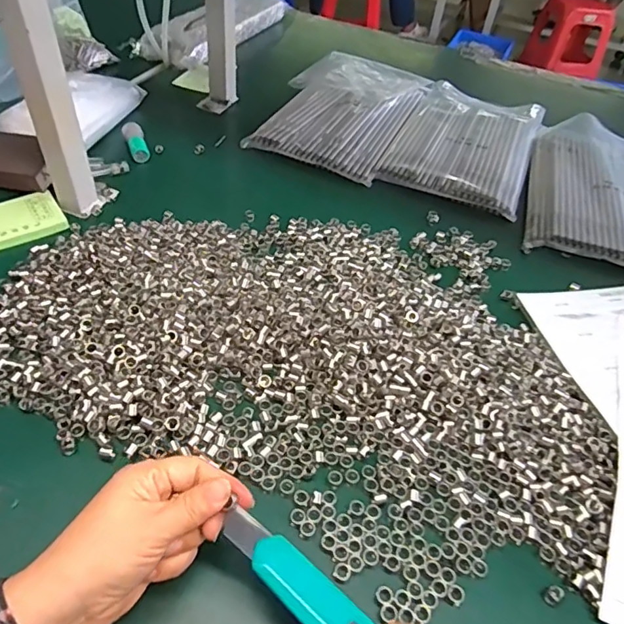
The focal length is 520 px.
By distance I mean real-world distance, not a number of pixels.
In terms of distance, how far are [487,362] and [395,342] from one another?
0.262 feet

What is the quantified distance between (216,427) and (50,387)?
13.5 cm

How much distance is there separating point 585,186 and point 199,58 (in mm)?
637

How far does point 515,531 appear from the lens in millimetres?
359

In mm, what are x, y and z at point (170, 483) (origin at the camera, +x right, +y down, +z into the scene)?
(-83, 100, 303)

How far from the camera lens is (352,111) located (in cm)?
76.4

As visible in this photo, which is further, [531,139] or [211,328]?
[531,139]

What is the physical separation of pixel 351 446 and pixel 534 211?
41.9 centimetres

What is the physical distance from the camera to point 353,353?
17.01 inches

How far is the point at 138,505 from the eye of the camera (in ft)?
0.93

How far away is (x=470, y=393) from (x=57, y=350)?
340 mm

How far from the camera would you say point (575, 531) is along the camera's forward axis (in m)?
0.36

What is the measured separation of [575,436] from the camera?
0.41 meters

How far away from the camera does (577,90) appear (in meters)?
0.99

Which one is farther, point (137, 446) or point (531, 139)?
point (531, 139)

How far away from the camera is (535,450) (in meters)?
0.40

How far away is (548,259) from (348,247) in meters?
0.23

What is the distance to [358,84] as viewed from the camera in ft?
2.67

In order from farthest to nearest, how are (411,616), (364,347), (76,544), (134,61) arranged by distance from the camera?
(134,61) > (364,347) > (411,616) > (76,544)

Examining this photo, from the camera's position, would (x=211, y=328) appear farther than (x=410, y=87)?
No

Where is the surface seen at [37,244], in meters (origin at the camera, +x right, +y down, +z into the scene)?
(-0.281, -0.069, 0.527)

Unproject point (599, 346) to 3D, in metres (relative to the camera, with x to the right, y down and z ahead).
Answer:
(0.265, 0.032, 0.479)

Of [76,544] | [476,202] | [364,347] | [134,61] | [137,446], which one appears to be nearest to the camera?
[76,544]
